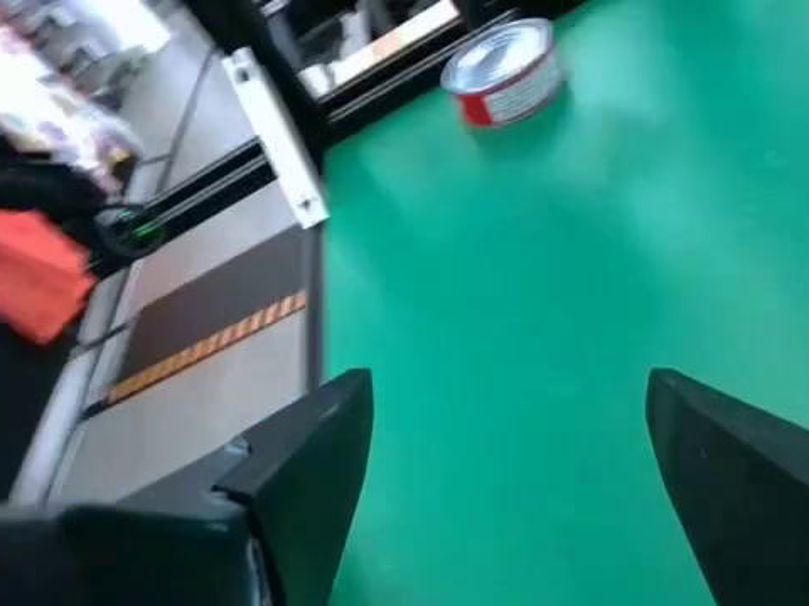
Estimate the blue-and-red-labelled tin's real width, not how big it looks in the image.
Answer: It measures about 3.1in.
